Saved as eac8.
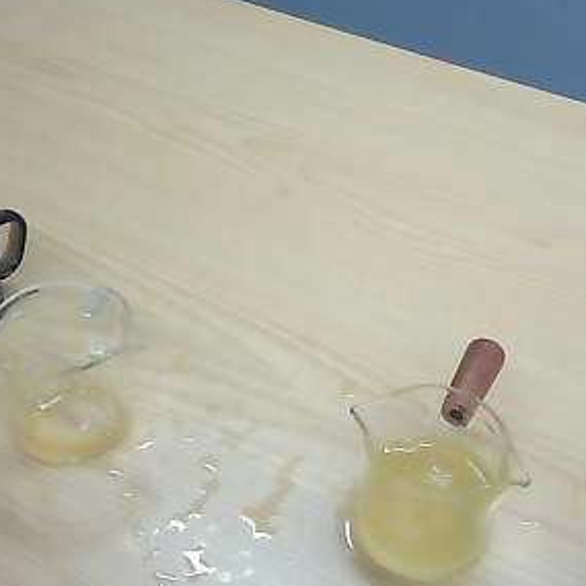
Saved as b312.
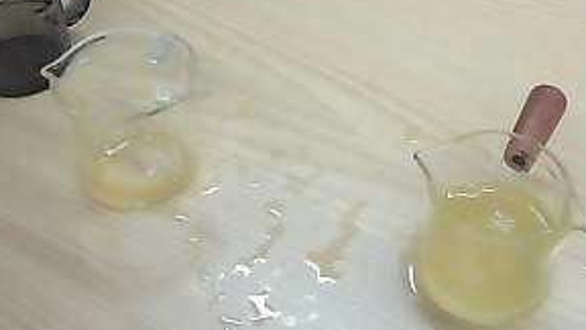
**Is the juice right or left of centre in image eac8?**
right

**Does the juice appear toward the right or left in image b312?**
right

